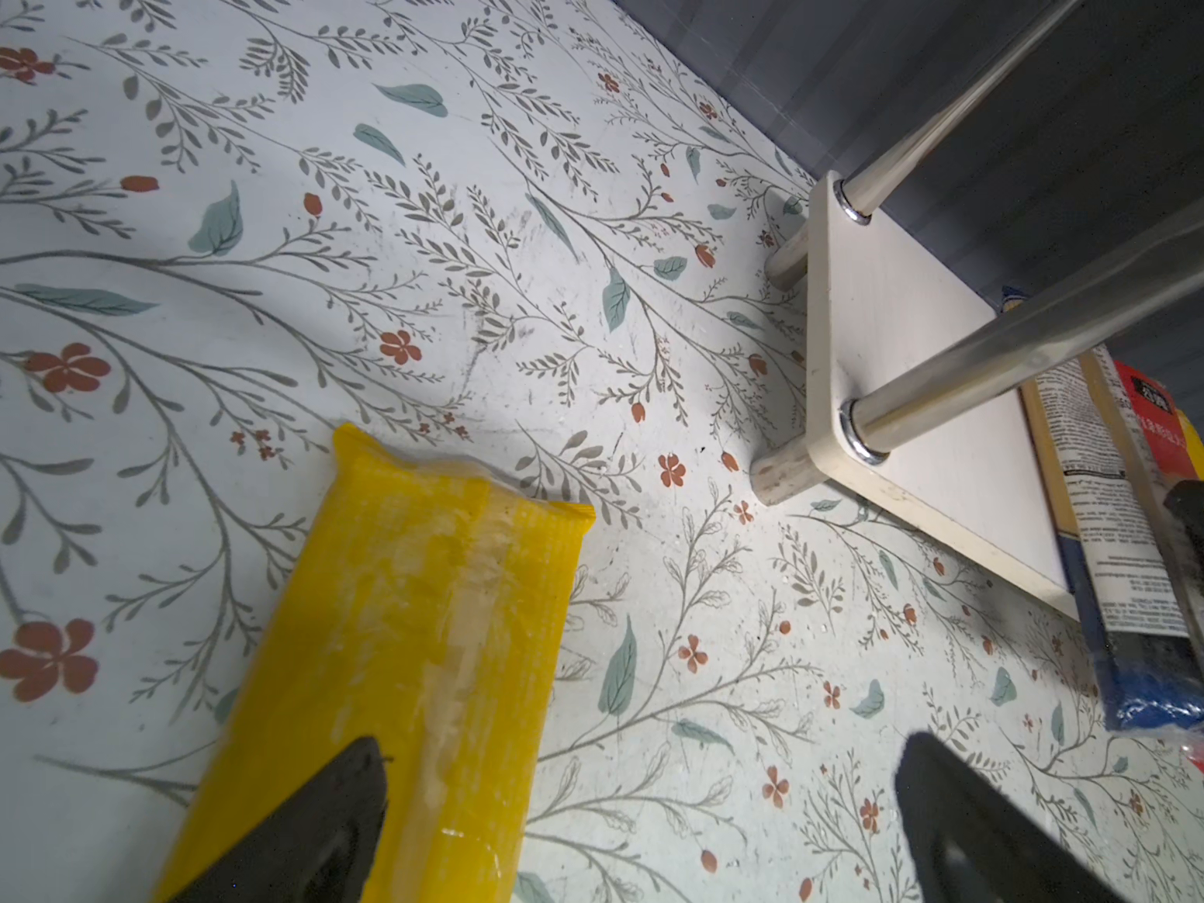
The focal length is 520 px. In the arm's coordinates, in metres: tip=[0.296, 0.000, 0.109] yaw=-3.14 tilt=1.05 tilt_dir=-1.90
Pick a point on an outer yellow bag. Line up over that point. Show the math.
Outer yellow bag: at (410, 645)
Spot straight below the gripper: (514, 769)
Gap right in the image ≈ -0.034 m
Gap up in the image ≈ 0.028 m
Image right, in the arm's axes = (cos(yaw), sin(yaw)) = (cos(-3.14), sin(-3.14)) = (-1.000, -0.002)
Image up, in the arm's axes = (-sin(yaw), cos(yaw)) = (0.002, -1.000)
Move = gap right × image right + gap up × image up = -0.034 × (-1.000, -0.002) + 0.028 × (0.002, -1.000) = (0.034, -0.028) m
Goal = tip + move = (0.296, 0.000) + (0.034, -0.028) = (0.330, -0.028) m
Length of the move = √(0.034² + (-0.028)²) = 0.044 m
Already lined up (within 0.02 m)? 0.044 ≥ 0.02, so no
